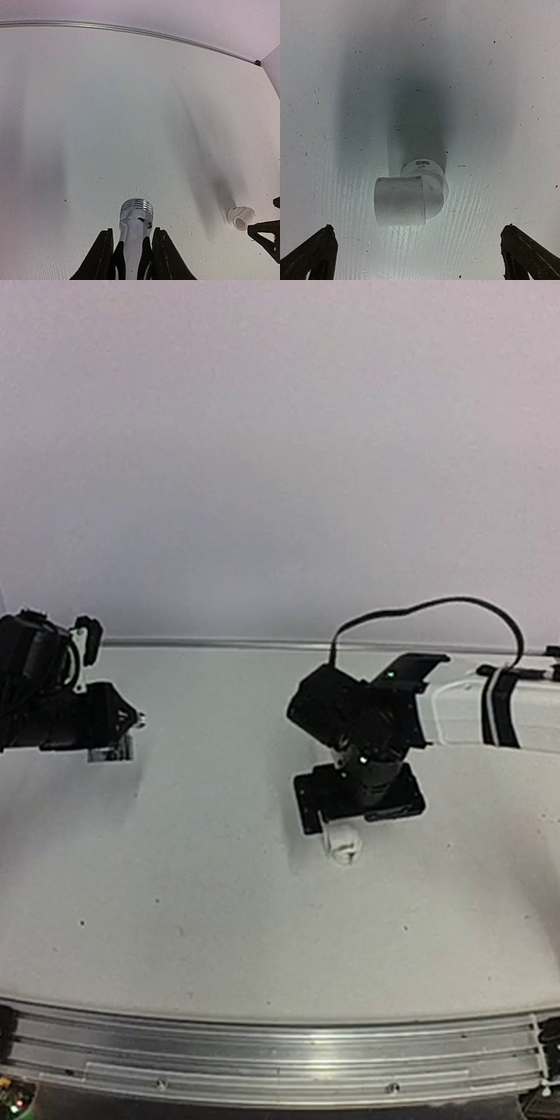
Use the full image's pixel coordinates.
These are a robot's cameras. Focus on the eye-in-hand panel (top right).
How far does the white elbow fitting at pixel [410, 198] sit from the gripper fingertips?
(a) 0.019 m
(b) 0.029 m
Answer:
(b) 0.029 m
